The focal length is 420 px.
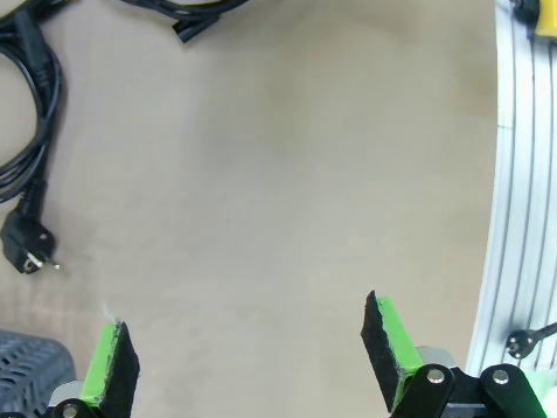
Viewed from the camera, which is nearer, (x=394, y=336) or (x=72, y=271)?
(x=394, y=336)

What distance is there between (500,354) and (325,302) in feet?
1.036

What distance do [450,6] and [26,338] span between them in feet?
1.379

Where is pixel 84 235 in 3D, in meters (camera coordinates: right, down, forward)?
(-0.140, 0.019, 0.285)

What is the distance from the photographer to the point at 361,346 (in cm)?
29.6

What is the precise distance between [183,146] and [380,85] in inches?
5.66

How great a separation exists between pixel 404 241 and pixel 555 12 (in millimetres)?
348

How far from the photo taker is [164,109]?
0.924ft

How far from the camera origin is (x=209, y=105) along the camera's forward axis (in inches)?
11.13

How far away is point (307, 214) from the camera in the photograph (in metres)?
0.289

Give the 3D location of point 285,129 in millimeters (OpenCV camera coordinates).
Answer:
(5, -54, 286)

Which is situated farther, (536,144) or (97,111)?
(536,144)

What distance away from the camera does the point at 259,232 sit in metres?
0.289

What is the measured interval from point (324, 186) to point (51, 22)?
0.799 feet

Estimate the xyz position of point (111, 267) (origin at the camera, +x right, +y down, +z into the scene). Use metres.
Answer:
(-0.120, 0.042, 0.287)

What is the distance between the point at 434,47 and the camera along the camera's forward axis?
11.26 inches

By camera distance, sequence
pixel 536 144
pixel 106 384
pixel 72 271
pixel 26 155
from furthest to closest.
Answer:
pixel 536 144, pixel 72 271, pixel 26 155, pixel 106 384

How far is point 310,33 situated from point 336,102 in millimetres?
53

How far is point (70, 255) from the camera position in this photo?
285 mm

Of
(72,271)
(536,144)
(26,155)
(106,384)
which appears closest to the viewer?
(106,384)

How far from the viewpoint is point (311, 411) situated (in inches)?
11.72

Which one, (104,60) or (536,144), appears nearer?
(104,60)

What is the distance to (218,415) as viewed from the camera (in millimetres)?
295
